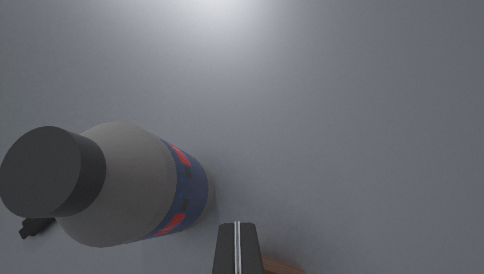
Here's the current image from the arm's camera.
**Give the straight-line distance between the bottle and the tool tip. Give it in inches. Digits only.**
2.2

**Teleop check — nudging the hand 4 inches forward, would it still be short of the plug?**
No.

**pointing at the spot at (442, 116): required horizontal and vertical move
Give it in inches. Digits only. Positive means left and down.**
-5.5, -0.7

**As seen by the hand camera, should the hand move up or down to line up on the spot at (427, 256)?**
down

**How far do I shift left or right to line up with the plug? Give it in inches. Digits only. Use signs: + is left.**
5.9

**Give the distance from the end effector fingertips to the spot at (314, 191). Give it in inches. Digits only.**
3.3

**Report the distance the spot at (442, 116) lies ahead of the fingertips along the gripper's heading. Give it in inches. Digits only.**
3.1

